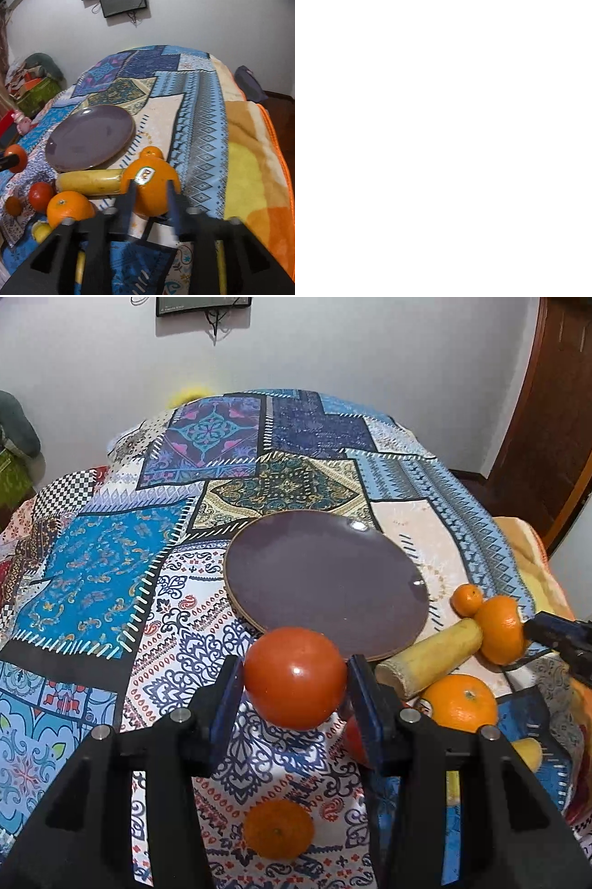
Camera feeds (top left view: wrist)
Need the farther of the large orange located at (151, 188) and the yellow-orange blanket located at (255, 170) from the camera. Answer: The yellow-orange blanket.
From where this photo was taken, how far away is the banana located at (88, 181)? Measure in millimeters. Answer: 166 mm.
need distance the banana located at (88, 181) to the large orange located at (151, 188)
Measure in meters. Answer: 0.094 m.
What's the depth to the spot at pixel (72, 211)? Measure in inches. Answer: 5.0 in.
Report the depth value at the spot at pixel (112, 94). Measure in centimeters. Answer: 38.1 cm.
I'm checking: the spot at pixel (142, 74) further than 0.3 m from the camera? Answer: Yes.
